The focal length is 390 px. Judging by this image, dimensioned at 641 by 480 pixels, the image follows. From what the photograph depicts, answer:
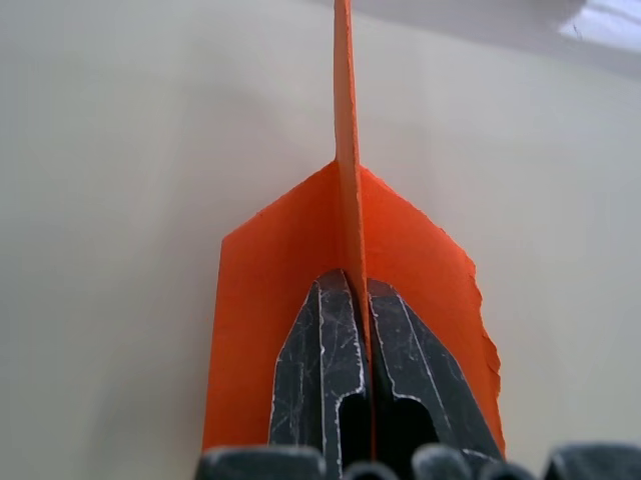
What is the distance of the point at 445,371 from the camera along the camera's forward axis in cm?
6.3

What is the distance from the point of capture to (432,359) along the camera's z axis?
0.065 metres

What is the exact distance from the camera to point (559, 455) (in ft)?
0.167

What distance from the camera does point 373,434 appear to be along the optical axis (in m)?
0.063

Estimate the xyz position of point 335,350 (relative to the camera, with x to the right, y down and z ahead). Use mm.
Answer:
(2, 19, 65)

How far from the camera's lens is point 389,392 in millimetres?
60

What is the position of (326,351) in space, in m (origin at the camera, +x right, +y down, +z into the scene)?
(0.001, 0.019, 0.065)

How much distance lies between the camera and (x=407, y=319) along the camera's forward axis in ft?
0.239

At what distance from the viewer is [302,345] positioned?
0.224 feet

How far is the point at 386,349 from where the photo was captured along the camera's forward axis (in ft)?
0.217

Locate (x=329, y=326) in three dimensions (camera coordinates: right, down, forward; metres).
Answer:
(0.001, 0.016, 0.070)

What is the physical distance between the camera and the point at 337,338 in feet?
0.221
